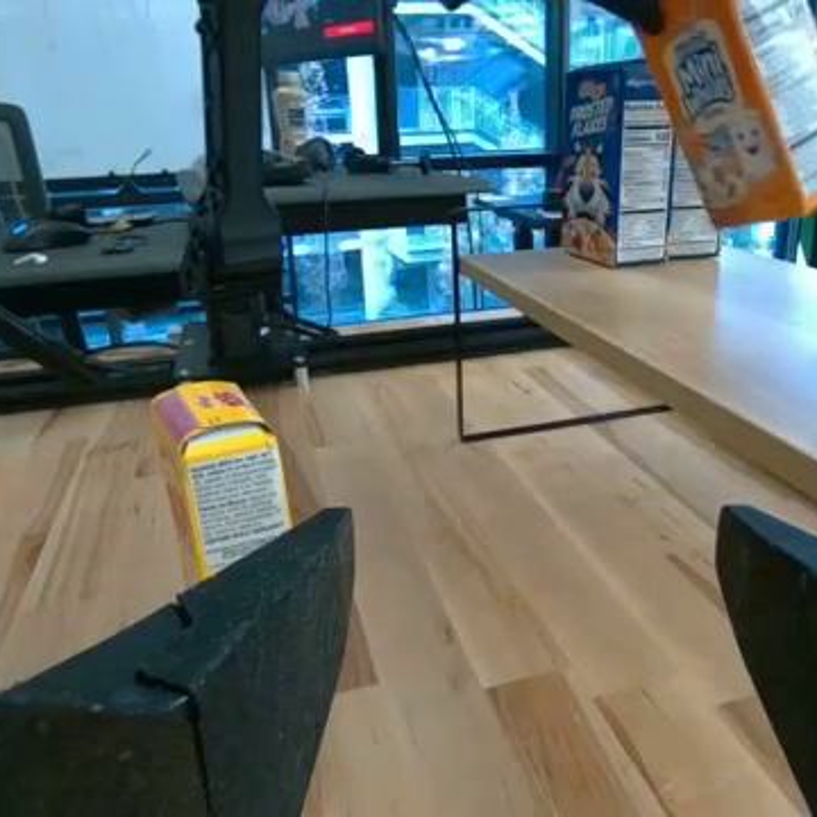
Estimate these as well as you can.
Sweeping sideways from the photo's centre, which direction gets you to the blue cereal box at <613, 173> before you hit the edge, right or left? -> Right.
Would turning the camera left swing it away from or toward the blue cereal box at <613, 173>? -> Away from.
